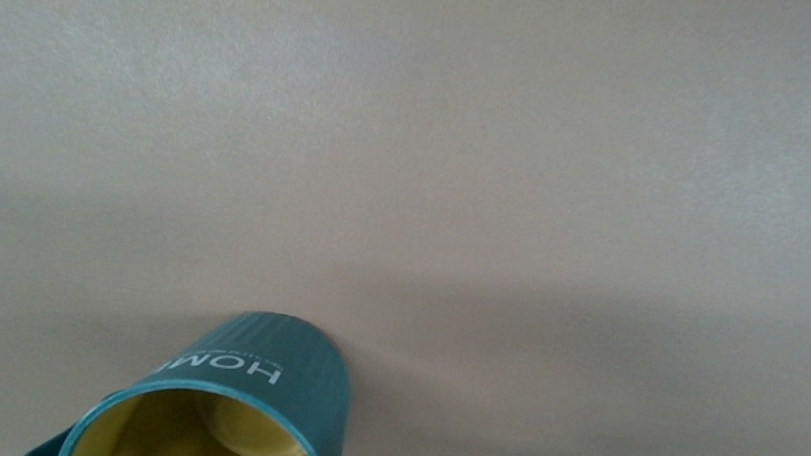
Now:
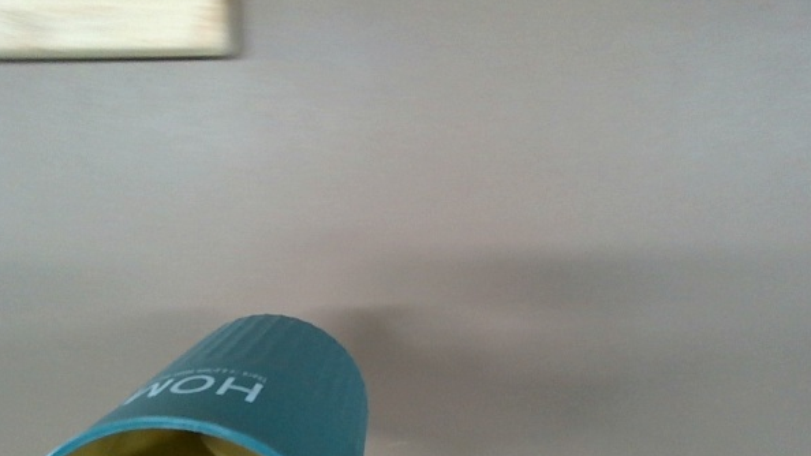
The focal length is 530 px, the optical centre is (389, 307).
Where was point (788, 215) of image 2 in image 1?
[543, 249]
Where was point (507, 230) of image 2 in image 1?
[186, 199]
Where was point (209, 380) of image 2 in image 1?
moved
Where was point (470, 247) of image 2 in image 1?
[138, 213]
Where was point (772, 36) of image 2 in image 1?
[538, 15]
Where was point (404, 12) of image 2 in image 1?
out of view
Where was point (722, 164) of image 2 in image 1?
[466, 167]
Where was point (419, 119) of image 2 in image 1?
[82, 33]
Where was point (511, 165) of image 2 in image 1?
[196, 117]
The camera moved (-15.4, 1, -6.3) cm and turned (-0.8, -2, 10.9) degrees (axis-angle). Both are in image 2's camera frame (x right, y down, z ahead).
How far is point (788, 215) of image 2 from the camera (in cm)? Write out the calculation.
Same point in image 1: (543, 249)
Lens distortion: small
Corrected for the turn = (543, 249) rotated by (0.8, 2, -10.9) degrees = (549, 211)
Shift in x = 549 − 788 = -239 px
Pixels from centre = 549 − 389 = 160 px
Depth = (focal length × move right − pixels from centre × move ahead) / shift = (530 × (-15.4) − 160 × (-6.3)) / (-239) = (-8162 − (-1008)) / (-239) = -7154 / (-239) = 29.9 cm
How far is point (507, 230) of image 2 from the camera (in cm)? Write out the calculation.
Same point in image 1: (186, 199)
Lens distortion: small
Corrected for the turn = (186, 199) rotated by (0.8, 2, -10.9) degrees = (189, 231)
Shift in x = 189 − 507 = -318 px
Pixels from centre = 189 − 389 = -200 px
Depth = (focal length × move right − pixels from centre × move ahead) / shift = (530 × (-15.4) − (-200) × (-6.3)) / (-318) = (-8162 − 1260) / (-318) = -9422 / (-318) = 29.6 cm
